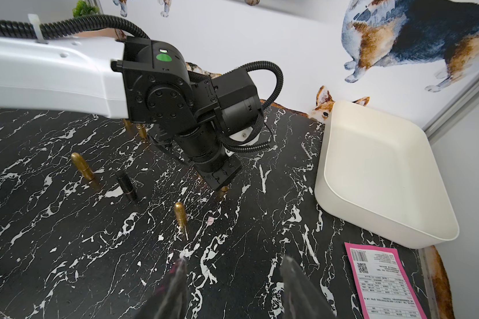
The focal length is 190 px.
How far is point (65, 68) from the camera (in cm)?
14.8
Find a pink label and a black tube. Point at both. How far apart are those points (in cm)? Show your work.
Pink label: at (383, 288), depth ≈ 35.2 cm
Black tube: at (127, 186), depth ≈ 38.0 cm
Offset across the image ≈ 51.2 cm
Depth offset = 38.0 − 35.2 = 2.8 cm
Straight-line distance = √(offset across the image² + depth offset²) = √(51.2² + 2.8²) = 51.3 cm
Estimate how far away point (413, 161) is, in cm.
52.1
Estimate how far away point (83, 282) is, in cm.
31.9
